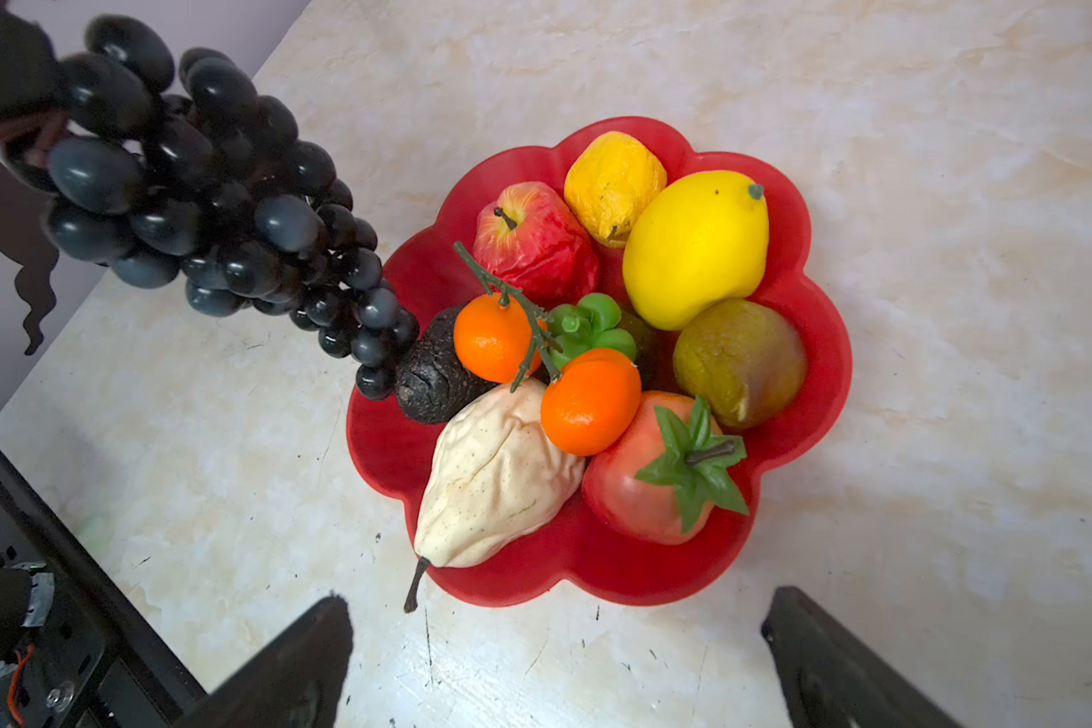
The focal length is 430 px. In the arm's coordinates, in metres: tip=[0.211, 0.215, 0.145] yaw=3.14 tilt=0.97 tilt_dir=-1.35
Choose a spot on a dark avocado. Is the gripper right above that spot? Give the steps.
Dark avocado: pixel (435, 384)
Where the gripper would land: (648, 613)
Error right in the image ≈ -0.087 m
Error up in the image ≈ 0.093 m
Image right, in the arm's axes = (cos(yaw), sin(yaw)) = (cos(3.14), sin(3.14)) = (-1.000, 0.002)
Image up, in the arm's axes = (-sin(yaw), cos(yaw)) = (-0.002, -1.000)
Move = error right × image right + error up × image up = -0.087 × (-1.000, 0.002) + 0.093 × (-0.002, -1.000) = (0.087, -0.093) m
Goal = tip + move = (0.211, 0.215) + (0.087, -0.093) = (0.298, 0.122) m
Distance to move = √(0.087² + (-0.093)²) = 0.127 m
Lined up (within 0.02 m)? 0.127 ≥ 0.02, so no
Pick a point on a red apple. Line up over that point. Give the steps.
Red apple: pixel (530, 247)
Where the gripper would land: (648, 613)
Error right in the image ≈ -0.038 m
Error up in the image ≈ 0.158 m
Image right, in the arm's axes = (cos(yaw), sin(yaw)) = (cos(3.14), sin(3.14)) = (-1.000, 0.002)
Image up, in the arm's axes = (-sin(yaw), cos(yaw)) = (-0.002, -1.000)
Move = error right × image right + error up × image up = -0.038 × (-1.000, 0.002) + 0.158 × (-0.002, -1.000) = (0.038, -0.158) m
Goal = tip + move = (0.211, 0.215) + (0.038, -0.158) = (0.249, 0.057) m
Distance to move = √(0.038² + (-0.158)²) = 0.163 m
Lined up already (within 0.02 m)? 0.163 ≥ 0.02, so no
